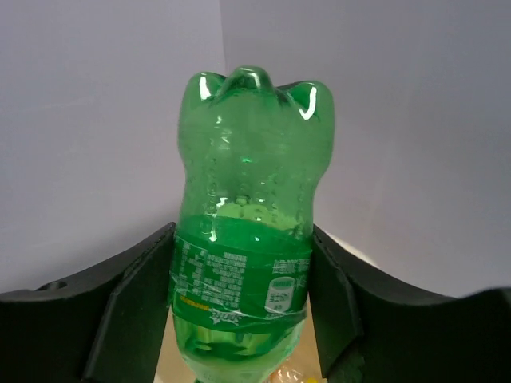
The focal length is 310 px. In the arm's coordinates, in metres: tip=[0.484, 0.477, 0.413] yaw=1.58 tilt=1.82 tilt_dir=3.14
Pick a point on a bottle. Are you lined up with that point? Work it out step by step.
Bottle: pixel (256, 140)
Going straight down, the gripper lands at: (242, 231)
Error right in the image ≈ 0.007 m
Error up in the image ≈ -0.004 m
Image right, in the arm's axes = (cos(yaw), sin(yaw)) = (cos(1.58), sin(1.58)) = (-0.009, 1.000)
Image up, in the arm's axes = (-sin(yaw), cos(yaw)) = (-1.000, -0.009)
Move = error right * image right + error up * image up = 0.007 * (-0.009, 1.000) + (-0.004) * (-1.000, -0.009) = (0.004, 0.007) m
Goal = tip + move = (0.484, 0.477) + (0.004, 0.007) = (0.488, 0.484) m
Distance to move = sqrt(0.004^2 + 0.007^2) = 0.008 m
Lined up (within 0.02 m)? 0.008 < 0.02, so yes
